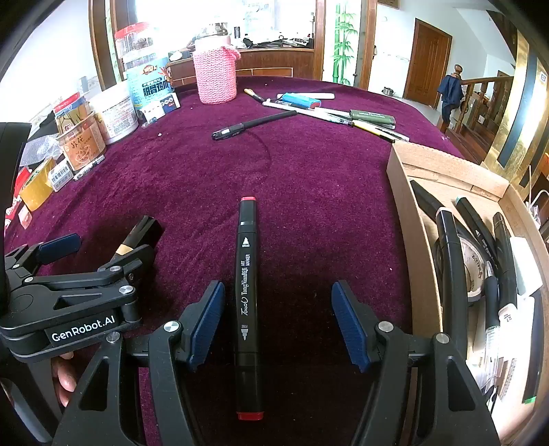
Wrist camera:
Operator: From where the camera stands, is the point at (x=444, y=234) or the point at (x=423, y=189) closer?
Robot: the point at (x=444, y=234)
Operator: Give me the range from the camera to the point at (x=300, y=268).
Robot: around 13.6 centimeters
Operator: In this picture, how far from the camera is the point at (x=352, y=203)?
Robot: around 17.3 centimeters
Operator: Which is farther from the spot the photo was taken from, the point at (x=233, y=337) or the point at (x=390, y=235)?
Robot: the point at (x=390, y=235)
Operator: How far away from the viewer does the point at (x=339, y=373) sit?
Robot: around 9.3 centimeters
